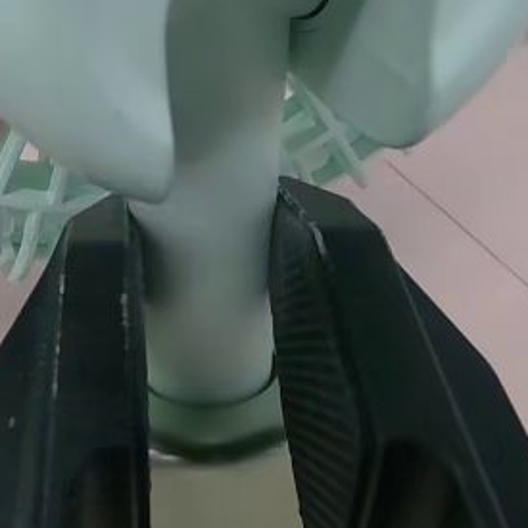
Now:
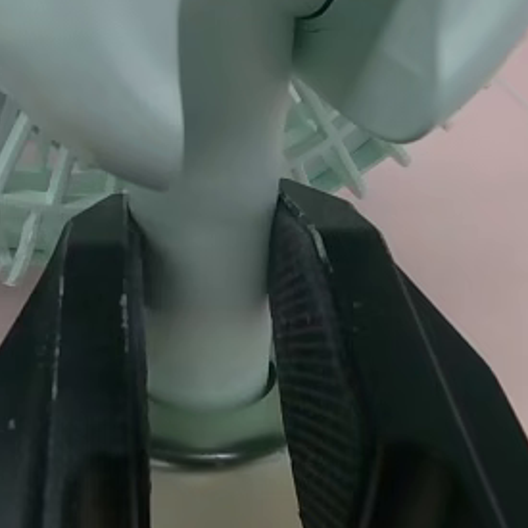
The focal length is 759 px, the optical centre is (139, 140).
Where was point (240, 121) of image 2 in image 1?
moved
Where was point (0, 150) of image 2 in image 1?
moved
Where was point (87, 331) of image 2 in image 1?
on the gripper
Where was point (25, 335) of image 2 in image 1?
on the gripper
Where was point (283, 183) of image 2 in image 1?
on the gripper
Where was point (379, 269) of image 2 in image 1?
on the gripper
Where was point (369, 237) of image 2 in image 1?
on the gripper
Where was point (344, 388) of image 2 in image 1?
on the gripper
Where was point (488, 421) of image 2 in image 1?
on the gripper
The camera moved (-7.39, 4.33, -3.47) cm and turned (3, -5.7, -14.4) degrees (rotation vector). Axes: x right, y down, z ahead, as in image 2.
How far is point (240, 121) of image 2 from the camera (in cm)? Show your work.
In image 1: it moved, so can't triangulate
Depth ≈ 7.3 cm
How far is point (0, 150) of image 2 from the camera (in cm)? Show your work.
In image 1: it moved, so can't triangulate
Depth ≈ 9.4 cm
